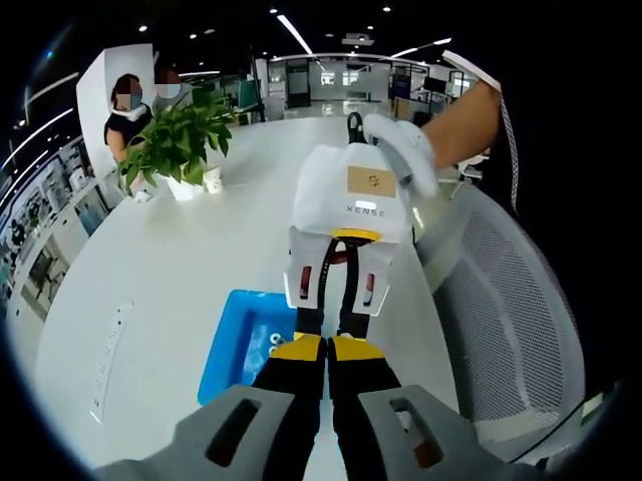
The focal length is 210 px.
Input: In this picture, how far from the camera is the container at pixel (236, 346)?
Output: 9.7 inches
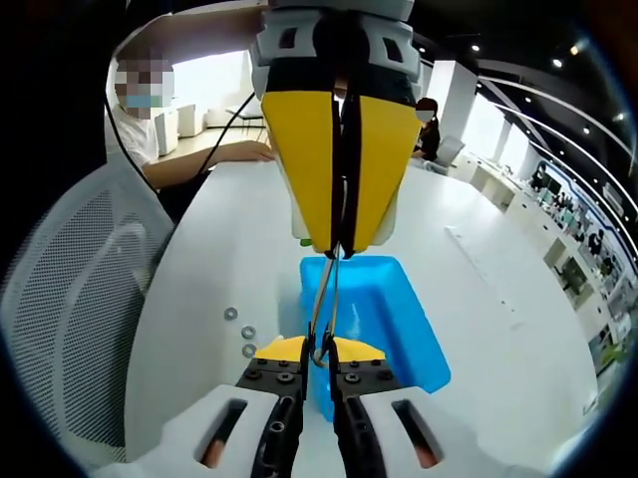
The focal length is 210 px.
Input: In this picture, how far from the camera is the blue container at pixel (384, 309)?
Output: 9.6 inches
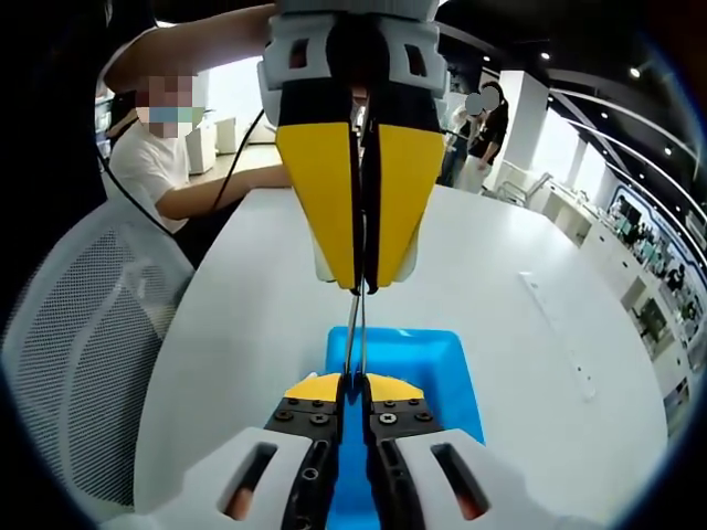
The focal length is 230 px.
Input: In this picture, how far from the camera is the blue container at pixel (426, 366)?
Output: 8.8 inches
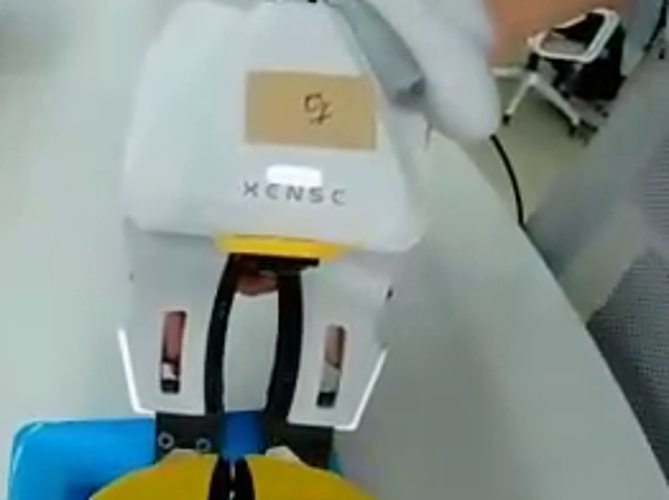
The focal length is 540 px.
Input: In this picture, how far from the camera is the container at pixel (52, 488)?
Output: 6.7 inches
